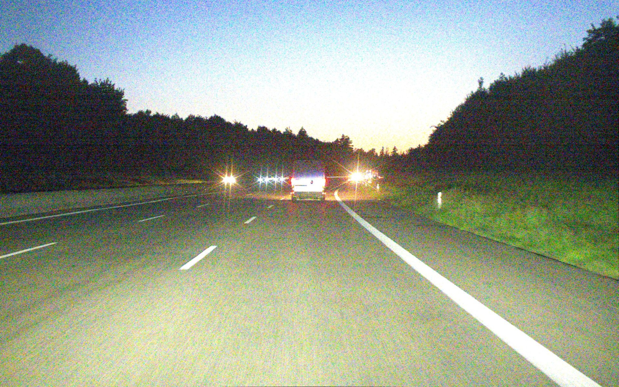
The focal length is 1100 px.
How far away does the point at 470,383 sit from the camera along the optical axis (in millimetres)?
8163

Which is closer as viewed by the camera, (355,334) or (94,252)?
(355,334)

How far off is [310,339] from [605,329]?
3.14 m

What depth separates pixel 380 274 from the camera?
17.1 m

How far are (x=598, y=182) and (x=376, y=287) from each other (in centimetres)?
2256

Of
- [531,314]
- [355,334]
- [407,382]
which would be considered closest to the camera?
[407,382]

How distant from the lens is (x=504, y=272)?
59.2 feet

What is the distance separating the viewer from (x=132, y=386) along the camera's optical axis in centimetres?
785

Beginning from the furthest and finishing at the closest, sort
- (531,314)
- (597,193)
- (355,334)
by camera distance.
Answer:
(597,193) > (531,314) > (355,334)

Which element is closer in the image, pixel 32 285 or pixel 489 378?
pixel 489 378

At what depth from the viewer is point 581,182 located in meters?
38.7

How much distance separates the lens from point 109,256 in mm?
19967

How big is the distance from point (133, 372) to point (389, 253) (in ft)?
44.4

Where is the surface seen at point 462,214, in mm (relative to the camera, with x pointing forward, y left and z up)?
(37891, -5321, -856)

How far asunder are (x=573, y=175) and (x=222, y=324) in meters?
30.7

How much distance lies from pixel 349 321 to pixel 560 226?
738 inches

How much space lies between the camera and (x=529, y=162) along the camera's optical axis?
57.7 meters

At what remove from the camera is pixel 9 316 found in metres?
11.6

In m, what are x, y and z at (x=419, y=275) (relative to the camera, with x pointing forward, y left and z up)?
(17.14, -1.74, -1.32)

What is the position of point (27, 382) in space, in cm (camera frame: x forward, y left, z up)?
(800, 203, -138)

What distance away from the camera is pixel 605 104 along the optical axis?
57566 millimetres

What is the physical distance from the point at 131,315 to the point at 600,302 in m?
5.83

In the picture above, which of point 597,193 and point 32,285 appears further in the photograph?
point 597,193
